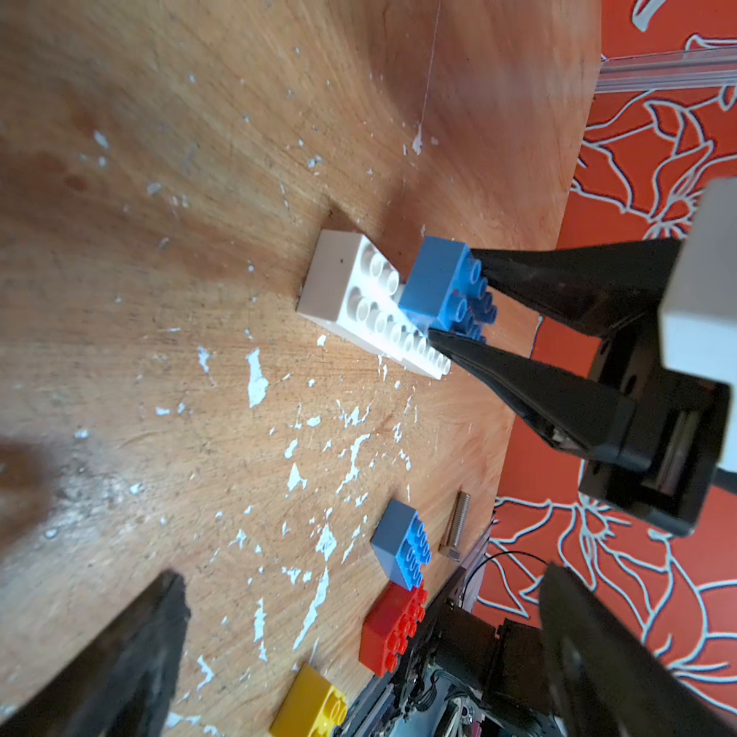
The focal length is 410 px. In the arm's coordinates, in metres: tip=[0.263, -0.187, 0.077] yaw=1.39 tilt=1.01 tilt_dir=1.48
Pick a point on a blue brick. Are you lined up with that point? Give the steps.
Blue brick: at (441, 283)
Where the gripper would land if lowered straight down: (178, 492)
Gap right in the image ≈ 0.106 m
Gap up in the image ≈ 0.044 m
Image right, in the arm's axes = (cos(yaw), sin(yaw)) = (cos(1.39), sin(1.39)) = (0.180, 0.984)
Image up, in the arm's axes = (-sin(yaw), cos(yaw)) = (-0.984, 0.180)
Move = gap right * image right + gap up * image up = 0.106 * (0.180, 0.984) + 0.044 * (-0.984, 0.180) = (-0.024, 0.112) m
New position = tip + move = (0.263, -0.187) + (-0.024, 0.112) = (0.239, -0.075) m
Distance to move = sqrt((-0.024)^2 + 0.112^2) = 0.115 m
Lined up (within 0.02 m)? 0.115 >= 0.02, so no
